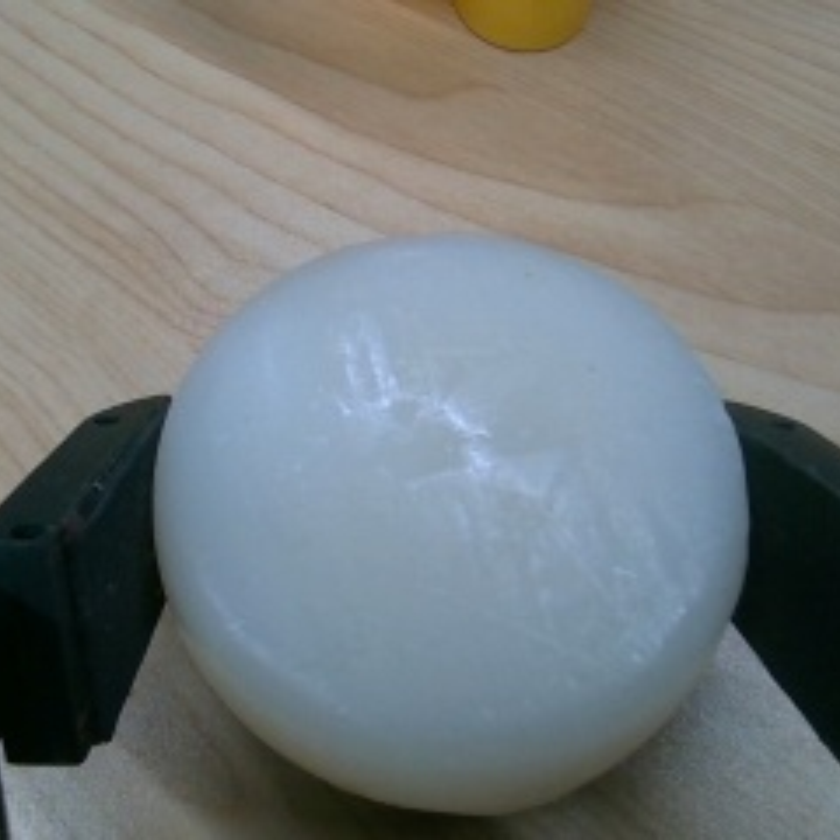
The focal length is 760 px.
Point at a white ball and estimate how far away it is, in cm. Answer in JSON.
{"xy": [449, 488], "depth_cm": 7.2}
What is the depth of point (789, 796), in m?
0.097
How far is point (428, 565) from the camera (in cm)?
7.0
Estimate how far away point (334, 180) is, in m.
0.147
